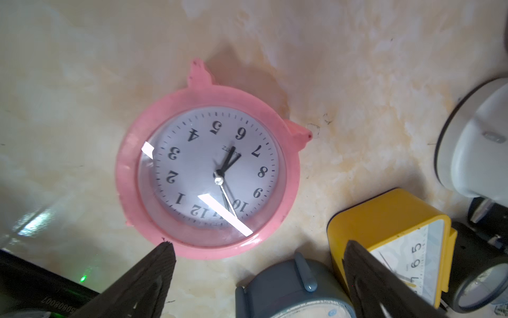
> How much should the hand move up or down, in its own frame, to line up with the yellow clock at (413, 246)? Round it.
7 cm down
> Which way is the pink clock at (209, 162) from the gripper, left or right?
Left
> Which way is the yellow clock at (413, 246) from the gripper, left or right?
Right
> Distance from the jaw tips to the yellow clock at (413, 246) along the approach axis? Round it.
Around 5 cm
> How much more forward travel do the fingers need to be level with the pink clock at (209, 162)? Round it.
Around 3 cm
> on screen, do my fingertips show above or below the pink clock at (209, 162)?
Below
